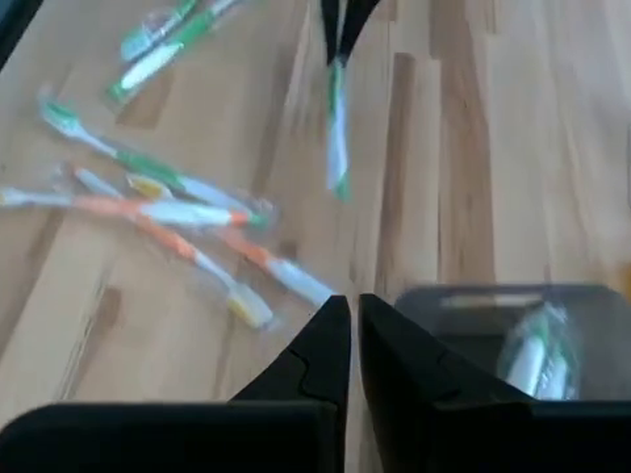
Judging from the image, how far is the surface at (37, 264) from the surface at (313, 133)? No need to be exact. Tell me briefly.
22 centimeters

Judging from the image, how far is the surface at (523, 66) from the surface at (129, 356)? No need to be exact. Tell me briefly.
41 centimeters

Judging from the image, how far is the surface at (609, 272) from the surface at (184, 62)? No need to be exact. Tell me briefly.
38 centimeters

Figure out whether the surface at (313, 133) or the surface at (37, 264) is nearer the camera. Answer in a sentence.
That would be the surface at (37, 264).

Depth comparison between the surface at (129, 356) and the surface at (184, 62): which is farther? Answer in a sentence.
The surface at (184, 62) lies farther out.

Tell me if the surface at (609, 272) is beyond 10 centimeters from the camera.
Yes.

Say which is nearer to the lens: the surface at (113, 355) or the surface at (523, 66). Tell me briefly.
Looks like the surface at (113, 355).

